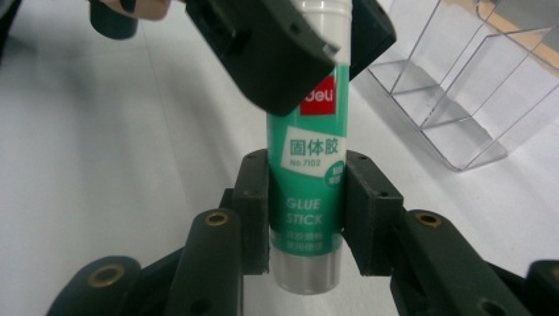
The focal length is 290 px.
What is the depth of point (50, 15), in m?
0.260
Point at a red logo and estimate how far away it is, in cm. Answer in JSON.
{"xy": [319, 102], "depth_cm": 7.3}
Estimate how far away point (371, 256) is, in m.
0.071
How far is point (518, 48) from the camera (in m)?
0.148
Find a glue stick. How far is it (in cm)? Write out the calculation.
Position in the image: (307, 133)
Opposite edges: (269, 145), (346, 148)
Apparent size = sqrt((346 - 269)^2 + (148 - 145)^2) = 77 px
Real size: about 2.1 cm
Depth = focal length * real size / apparent size = 290 * 2.1 / 77 = 7.9 cm
